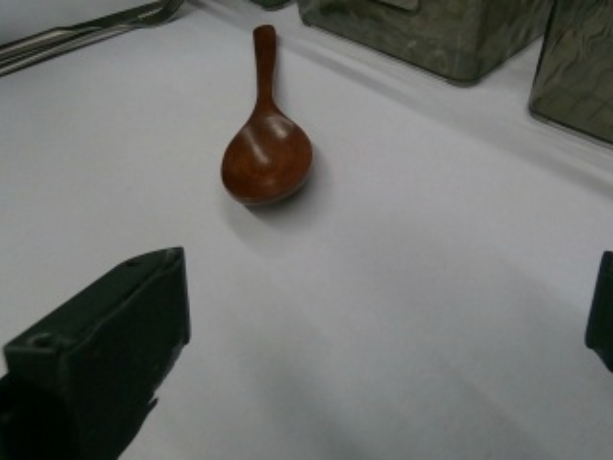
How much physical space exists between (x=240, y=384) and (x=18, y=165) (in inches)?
7.52

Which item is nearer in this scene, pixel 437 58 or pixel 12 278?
pixel 12 278

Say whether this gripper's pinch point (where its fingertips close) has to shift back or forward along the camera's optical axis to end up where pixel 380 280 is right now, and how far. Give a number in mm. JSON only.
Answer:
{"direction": "forward", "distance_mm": 40}

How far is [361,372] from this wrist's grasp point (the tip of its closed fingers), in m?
0.04

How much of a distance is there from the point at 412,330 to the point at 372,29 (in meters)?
0.19

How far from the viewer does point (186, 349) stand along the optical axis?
0.15 metres

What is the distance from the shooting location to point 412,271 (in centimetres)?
15.0

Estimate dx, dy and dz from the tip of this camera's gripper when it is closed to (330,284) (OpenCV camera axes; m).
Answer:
(-0.010, 0.014, 0.043)

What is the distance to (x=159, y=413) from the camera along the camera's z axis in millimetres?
135

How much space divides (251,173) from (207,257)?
0.04 meters

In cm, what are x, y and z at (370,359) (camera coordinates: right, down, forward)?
(2.1, 4.2, 13.2)

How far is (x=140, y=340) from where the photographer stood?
0.232 ft

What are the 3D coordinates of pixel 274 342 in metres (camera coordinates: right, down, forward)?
(-0.010, 0.038, 0.143)

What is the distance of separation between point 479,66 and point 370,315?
0.15 metres

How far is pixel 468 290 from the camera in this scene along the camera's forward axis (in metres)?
0.14

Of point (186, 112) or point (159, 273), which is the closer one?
point (159, 273)

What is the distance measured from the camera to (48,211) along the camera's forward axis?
0.21 m

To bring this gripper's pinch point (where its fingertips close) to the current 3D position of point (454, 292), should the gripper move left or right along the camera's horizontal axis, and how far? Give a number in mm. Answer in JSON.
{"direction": "right", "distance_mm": 33}

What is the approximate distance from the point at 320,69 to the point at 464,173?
121mm

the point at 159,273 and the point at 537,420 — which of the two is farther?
the point at 537,420

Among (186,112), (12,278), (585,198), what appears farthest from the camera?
(186,112)

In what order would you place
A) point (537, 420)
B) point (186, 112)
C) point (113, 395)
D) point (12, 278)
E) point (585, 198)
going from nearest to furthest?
1. point (113, 395)
2. point (537, 420)
3. point (585, 198)
4. point (12, 278)
5. point (186, 112)

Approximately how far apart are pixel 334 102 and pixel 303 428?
0.550 ft

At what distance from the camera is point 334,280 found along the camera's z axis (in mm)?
155

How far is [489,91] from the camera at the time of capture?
0.697ft

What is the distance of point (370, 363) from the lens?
0.13 m

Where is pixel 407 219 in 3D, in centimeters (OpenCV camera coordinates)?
(4.1, -0.4, 16.7)
